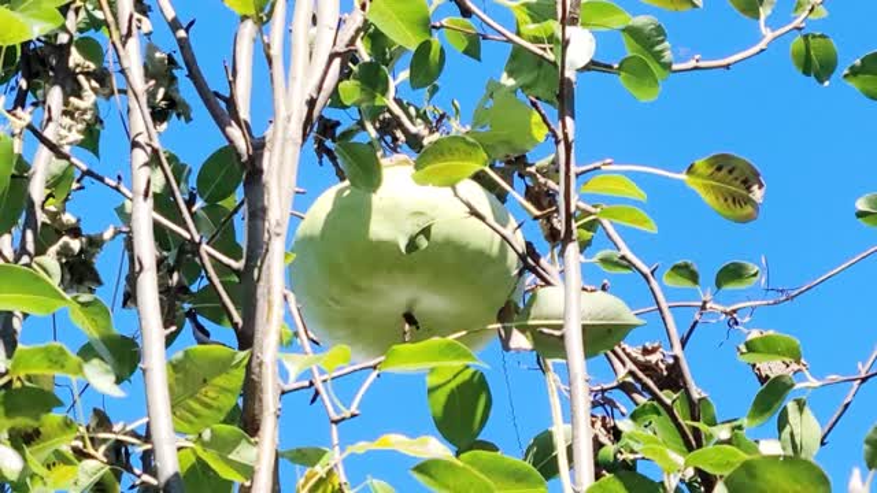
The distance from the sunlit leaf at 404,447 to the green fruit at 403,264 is 1.1 ft.
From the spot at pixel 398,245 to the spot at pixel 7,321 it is 1.2 ft.
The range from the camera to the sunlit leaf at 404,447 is 4.7 ft.
